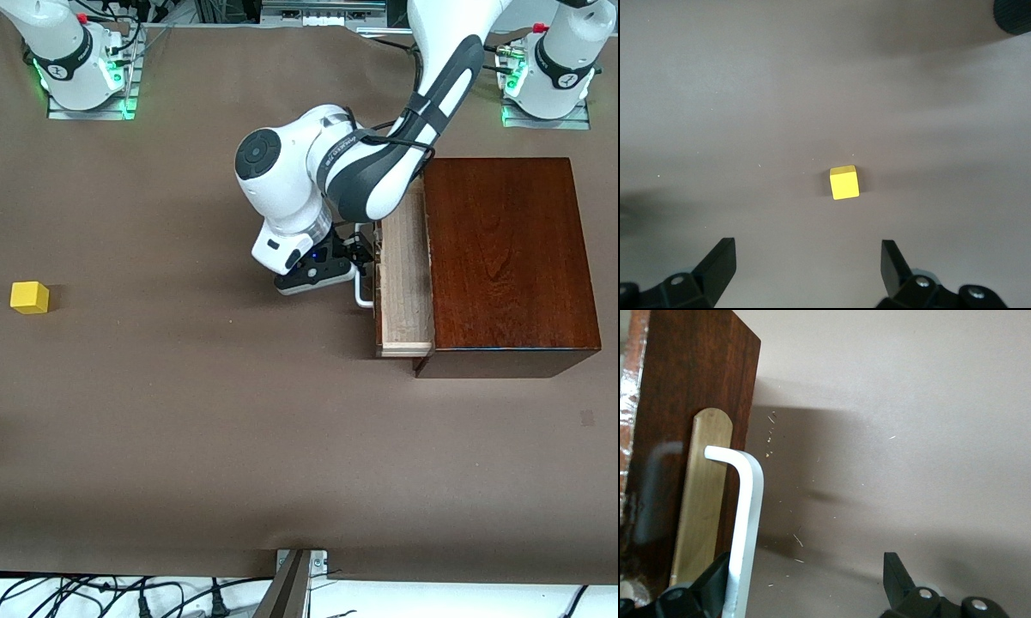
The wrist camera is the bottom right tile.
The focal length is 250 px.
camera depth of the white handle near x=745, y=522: 13.1 cm
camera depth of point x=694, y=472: 14.2 cm
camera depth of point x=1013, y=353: 22.0 cm
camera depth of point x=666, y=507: 13.3 cm
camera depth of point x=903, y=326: 25.1 cm
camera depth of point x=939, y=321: 24.1 cm
